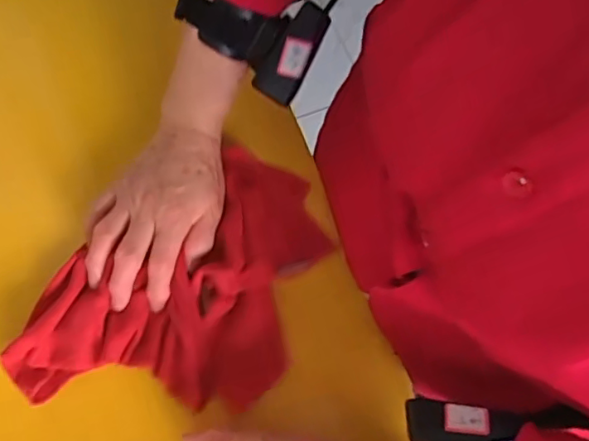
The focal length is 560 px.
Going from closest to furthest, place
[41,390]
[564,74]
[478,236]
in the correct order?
[564,74] < [478,236] < [41,390]

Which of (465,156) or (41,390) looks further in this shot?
(41,390)

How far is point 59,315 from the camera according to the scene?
1.361 ft

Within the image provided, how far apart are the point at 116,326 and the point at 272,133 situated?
0.218 meters

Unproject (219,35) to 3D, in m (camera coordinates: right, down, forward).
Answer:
(-0.059, -0.133, 0.430)

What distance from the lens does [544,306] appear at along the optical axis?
0.887 feet

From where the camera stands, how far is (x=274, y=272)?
467 millimetres

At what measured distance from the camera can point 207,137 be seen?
0.458 metres

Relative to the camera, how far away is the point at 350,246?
464mm

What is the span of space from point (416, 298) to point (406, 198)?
7.2 cm

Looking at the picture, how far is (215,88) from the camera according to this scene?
1.459ft

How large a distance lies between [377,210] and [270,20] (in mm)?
156

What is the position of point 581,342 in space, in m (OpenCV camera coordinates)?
(0.116, 0.053, 0.261)

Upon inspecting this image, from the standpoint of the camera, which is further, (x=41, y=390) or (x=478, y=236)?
(x=41, y=390)

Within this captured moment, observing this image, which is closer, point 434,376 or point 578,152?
point 578,152

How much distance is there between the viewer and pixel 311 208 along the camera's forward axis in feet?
1.659

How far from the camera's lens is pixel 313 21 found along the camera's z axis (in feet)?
1.438

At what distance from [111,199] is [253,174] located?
125mm

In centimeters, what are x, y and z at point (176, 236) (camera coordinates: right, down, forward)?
(-9.6, 1.3, 44.0)

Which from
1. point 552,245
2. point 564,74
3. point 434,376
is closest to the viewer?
point 564,74

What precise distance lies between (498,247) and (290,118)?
0.276m

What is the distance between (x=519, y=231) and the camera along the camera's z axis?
0.271 metres

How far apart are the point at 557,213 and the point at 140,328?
11.99 inches
